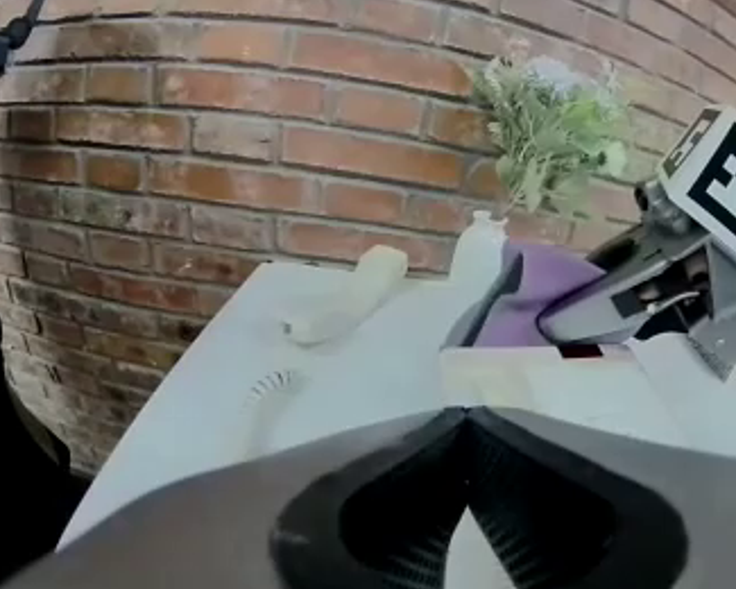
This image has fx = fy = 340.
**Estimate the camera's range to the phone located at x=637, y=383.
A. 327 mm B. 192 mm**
B. 192 mm

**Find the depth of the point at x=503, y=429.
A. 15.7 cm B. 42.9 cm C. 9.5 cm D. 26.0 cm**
C. 9.5 cm

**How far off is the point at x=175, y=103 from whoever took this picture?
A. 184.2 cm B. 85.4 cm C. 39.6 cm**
C. 39.6 cm

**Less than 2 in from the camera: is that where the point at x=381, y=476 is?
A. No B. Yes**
A. No

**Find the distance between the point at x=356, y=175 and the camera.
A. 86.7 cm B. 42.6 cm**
B. 42.6 cm

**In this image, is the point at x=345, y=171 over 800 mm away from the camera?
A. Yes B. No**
B. No

